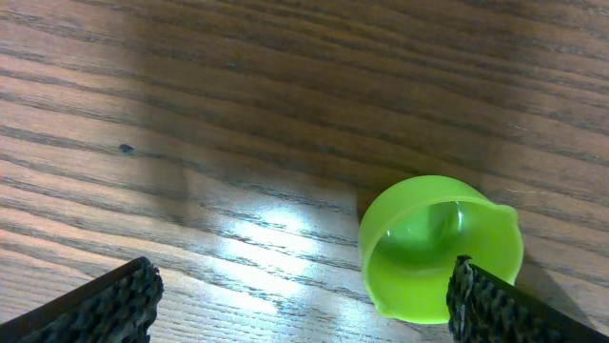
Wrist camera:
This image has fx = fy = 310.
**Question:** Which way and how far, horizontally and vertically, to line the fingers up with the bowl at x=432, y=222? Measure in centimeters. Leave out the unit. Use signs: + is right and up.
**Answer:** [4.6, 0.8]

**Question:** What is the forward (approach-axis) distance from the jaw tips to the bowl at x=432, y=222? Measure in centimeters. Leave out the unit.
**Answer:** 2.0

